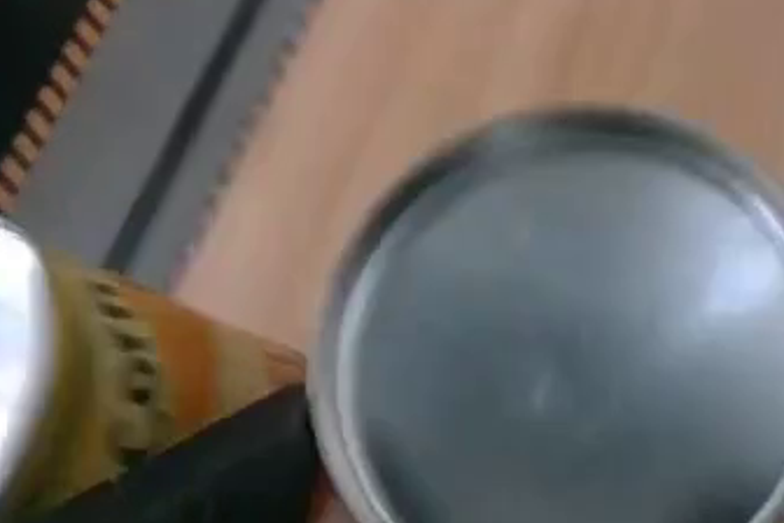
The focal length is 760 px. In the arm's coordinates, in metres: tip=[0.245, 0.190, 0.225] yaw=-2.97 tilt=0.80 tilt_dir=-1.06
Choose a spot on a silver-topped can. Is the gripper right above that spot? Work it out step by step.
Silver-topped can: pixel (577, 363)
Going straight down, the gripper lands at: (568, 416)
Error right in the picture ≈ 0.005 m
Error up in the picture ≈ 0.003 m
Picture right, in the arm's axes = (cos(yaw), sin(yaw)) = (cos(-2.97), sin(-2.97)) = (-0.985, -0.171)
Picture up, in the arm's axes = (-sin(yaw), cos(yaw)) = (0.171, -0.985)
Move = error right × picture right + error up × picture up = 0.005 × (-0.985, -0.171) + 0.003 × (0.171, -0.985) = (-0.004, -0.004) m
New position = tip + move = (0.245, 0.190) + (-0.004, -0.004) = (0.241, 0.186) m
Length of the move = √((-0.004)² + (-0.004)²) = 0.006 m
Lined up (within 0.02 m)? 0.006 < 0.02, so yes
